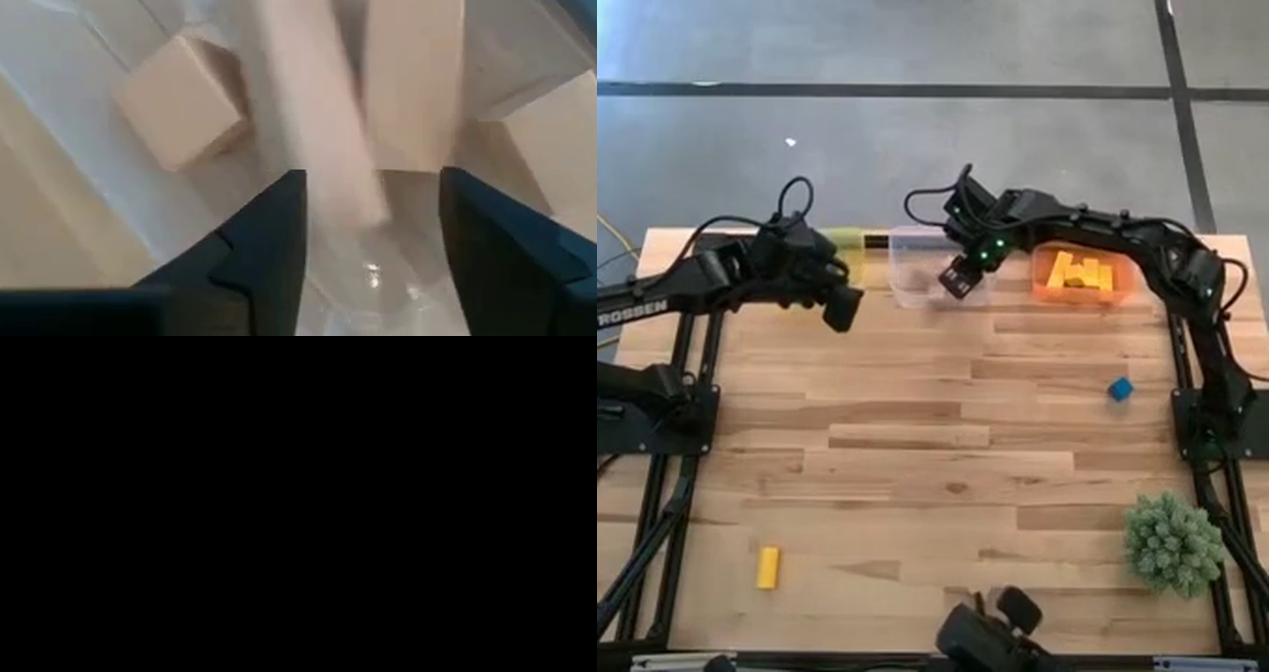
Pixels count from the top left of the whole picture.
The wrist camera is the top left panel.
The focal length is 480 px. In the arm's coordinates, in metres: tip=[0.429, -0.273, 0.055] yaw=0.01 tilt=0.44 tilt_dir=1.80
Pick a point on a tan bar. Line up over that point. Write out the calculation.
Tan bar: at (295, 60)
Where the gripper would land: (378, 176)
Error right in the image ≈ -0.026 m
Error up in the image ≈ 0.035 m
Image right, in the arm's axes = (cos(yaw), sin(yaw)) = (cos(0.01), sin(0.01)) = (1.000, 0.010)
Image up, in the arm's axes = (-sin(yaw), cos(yaw)) = (-0.010, 1.000)
Move = error right · image right + error up · image up = -0.026 · (1.000, 0.010) + 0.035 · (-0.010, 1.000) = (-0.026, 0.035) m
New position = tip + move = (0.429, -0.273) + (-0.026, 0.035) = (0.403, -0.238) m
Length of the move = √((-0.026)² + 0.035²) = 0.044 m
Lined up before moving (within 0.02 m)? 0.044 ≥ 0.02, so no
